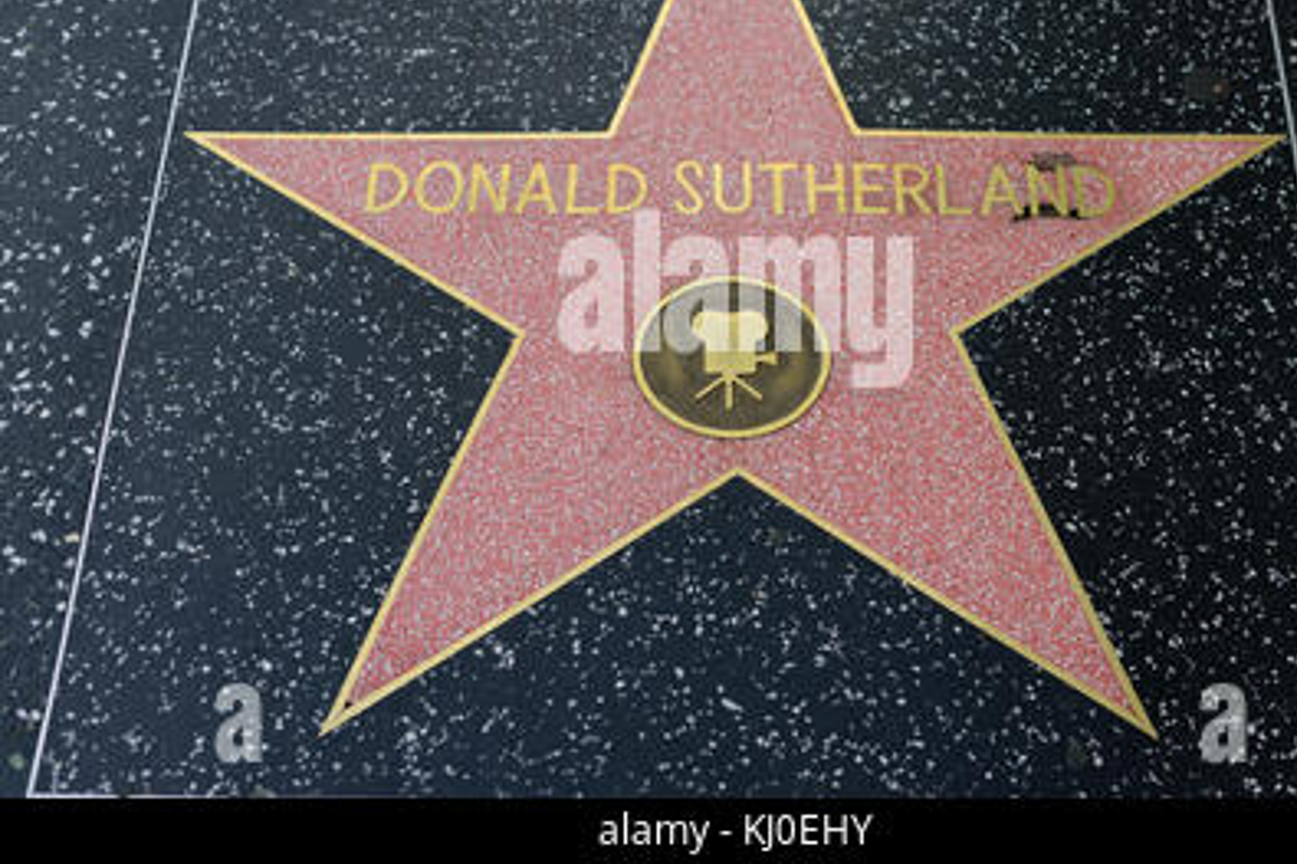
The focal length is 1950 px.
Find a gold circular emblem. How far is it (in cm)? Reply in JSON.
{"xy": [730, 356], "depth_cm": 152.0}
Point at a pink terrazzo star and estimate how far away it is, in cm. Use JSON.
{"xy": [835, 454], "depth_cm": 149.2}
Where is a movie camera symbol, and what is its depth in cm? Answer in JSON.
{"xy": [730, 349], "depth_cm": 152.2}
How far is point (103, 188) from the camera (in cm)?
159.2
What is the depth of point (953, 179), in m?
1.587
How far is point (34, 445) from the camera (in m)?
1.500
